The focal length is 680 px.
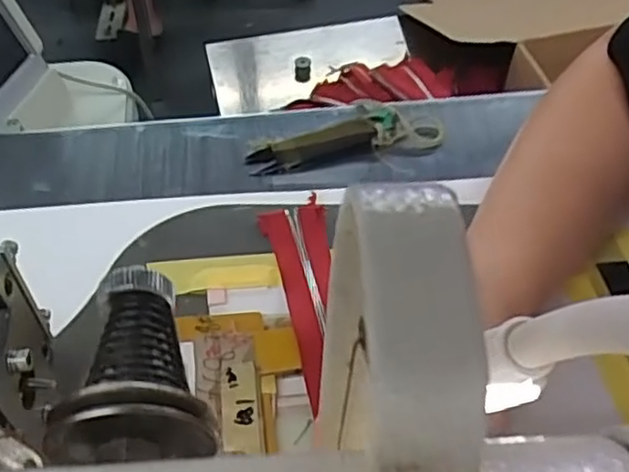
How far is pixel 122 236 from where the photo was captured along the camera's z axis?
0.445 metres

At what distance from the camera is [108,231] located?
441 millimetres

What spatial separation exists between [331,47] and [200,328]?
703 mm

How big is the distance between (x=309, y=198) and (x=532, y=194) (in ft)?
0.429

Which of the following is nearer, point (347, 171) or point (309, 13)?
point (347, 171)

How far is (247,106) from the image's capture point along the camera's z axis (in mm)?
984

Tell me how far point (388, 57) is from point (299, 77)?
134mm

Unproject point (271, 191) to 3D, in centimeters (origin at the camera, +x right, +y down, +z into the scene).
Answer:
(-2.8, -2.9, 44.2)

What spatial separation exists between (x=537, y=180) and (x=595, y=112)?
5.1 cm

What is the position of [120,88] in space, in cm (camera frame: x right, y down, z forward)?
(-20.3, -15.4, 70.5)

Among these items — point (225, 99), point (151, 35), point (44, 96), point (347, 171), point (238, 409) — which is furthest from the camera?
point (151, 35)

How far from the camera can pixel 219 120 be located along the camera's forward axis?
476 millimetres

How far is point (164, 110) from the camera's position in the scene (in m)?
1.949

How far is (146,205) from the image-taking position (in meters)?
0.435

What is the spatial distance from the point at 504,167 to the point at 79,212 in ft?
0.856

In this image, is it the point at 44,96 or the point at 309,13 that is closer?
the point at 44,96

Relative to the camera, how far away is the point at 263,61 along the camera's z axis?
1.004 m

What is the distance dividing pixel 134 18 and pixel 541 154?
1.831m

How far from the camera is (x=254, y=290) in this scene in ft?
1.265

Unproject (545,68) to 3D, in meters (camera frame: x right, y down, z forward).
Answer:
(0.284, -0.206, 0.885)

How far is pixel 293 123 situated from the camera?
0.474 metres

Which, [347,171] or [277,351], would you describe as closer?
[277,351]

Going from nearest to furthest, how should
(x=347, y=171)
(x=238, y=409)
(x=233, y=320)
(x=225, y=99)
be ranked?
(x=238, y=409), (x=233, y=320), (x=347, y=171), (x=225, y=99)
